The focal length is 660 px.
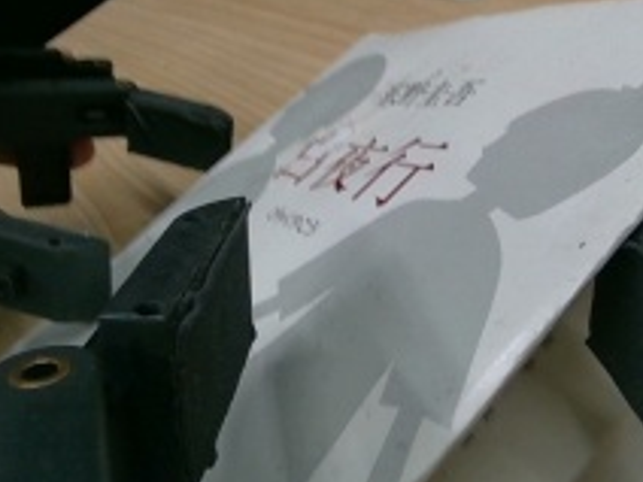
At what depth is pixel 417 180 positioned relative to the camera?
11.5 cm

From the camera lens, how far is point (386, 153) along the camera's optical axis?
0.14 metres

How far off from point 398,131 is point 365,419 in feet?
0.26

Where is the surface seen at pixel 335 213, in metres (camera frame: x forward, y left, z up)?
(0.130, -0.003, 0.005)

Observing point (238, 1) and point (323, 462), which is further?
point (238, 1)

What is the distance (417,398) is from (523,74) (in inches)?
2.91

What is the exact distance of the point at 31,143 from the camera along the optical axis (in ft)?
0.77

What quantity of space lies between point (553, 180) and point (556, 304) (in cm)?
2.3

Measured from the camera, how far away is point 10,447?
55 millimetres

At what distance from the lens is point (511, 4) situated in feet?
0.88

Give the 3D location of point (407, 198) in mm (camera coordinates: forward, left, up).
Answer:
(112, -15, 7)

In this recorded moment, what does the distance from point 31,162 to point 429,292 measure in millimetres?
196

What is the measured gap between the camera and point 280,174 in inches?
7.06

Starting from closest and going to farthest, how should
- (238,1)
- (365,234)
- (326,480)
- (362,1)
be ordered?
(326,480), (365,234), (362,1), (238,1)

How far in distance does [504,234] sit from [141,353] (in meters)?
0.05

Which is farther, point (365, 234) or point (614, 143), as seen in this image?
point (365, 234)

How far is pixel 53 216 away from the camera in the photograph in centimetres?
32.3

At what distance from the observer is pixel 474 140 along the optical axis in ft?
0.37

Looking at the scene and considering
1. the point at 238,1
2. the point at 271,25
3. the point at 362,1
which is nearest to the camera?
the point at 362,1

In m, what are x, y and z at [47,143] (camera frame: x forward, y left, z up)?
(0.237, 0.096, 0.034)

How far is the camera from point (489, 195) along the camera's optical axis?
0.314ft

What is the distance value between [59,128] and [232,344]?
17.9 cm

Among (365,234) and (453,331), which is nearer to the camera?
(453,331)
